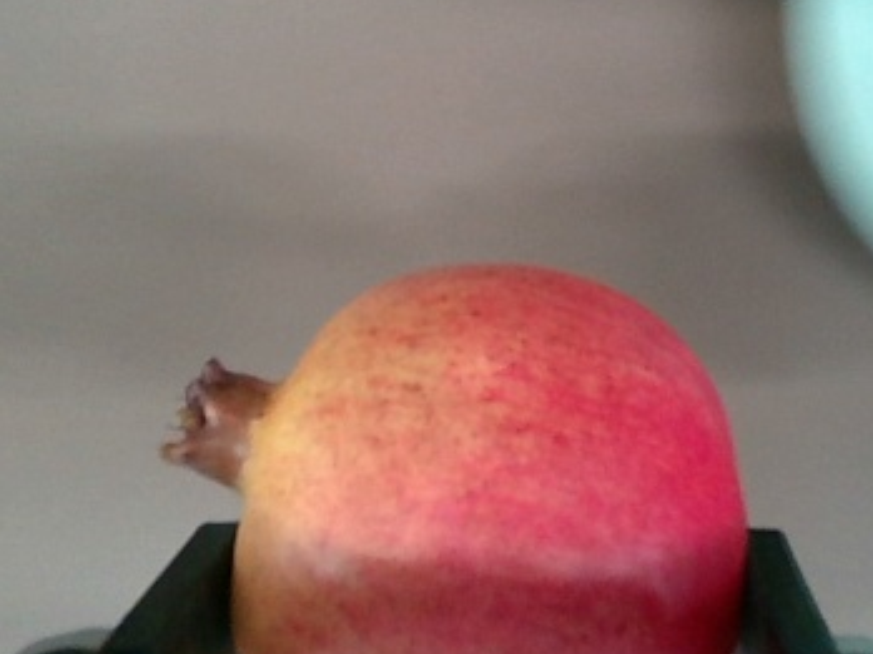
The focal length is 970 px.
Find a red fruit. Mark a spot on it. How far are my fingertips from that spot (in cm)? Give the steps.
Where the fingertips would meet: pixel (499, 562), depth ~ 16.4 cm
Red fruit: pixel (492, 550), depth ~ 11.2 cm
Forward = object depth - fingertip depth = 11.2 - 16.4 = -5.2 cm
Right of the fingertips ~ 0.3 cm
Down from the fingertips ~ -2.0 cm
Straight-line distance = sqrt(forward**2 + right**2 + down**2) = sqrt((-5.2)**2 + 0.3**2 + (-2.0)**2) = 5.6 cm
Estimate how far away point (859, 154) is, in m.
0.252
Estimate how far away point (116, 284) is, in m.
0.274
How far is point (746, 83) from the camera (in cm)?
26.0
